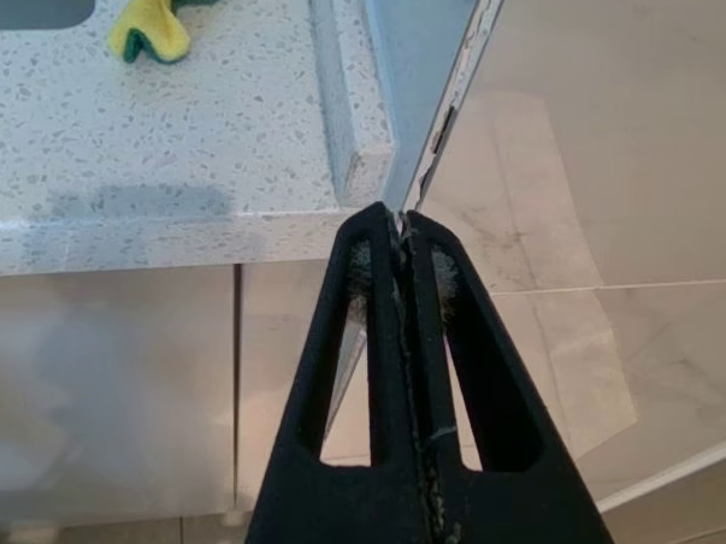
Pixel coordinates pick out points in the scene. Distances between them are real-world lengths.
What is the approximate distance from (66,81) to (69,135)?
1.10 inches

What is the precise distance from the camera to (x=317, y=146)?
319mm

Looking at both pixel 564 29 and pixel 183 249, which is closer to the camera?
pixel 564 29

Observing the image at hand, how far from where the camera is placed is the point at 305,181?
31.1cm

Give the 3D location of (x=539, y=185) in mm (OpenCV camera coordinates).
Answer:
(58, -28, 260)

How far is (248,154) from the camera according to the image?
12.29 inches

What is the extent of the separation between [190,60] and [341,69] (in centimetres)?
7.7

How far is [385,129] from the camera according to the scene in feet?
0.914

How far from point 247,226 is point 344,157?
0.048 metres

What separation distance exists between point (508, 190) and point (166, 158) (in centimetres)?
13.6

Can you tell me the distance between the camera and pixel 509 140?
9.28 inches

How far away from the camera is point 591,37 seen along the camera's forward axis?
0.198m

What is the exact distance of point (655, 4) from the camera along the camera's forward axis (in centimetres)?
18.9

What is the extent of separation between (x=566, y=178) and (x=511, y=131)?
1.42 inches

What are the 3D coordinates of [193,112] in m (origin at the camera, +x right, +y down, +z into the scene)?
(-0.070, -0.066, 0.317)

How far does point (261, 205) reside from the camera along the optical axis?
0.303 metres

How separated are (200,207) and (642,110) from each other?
16.2 centimetres

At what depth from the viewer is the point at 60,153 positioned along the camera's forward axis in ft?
0.983

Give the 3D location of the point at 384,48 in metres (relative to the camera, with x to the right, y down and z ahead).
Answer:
(0.008, -0.083, 0.287)
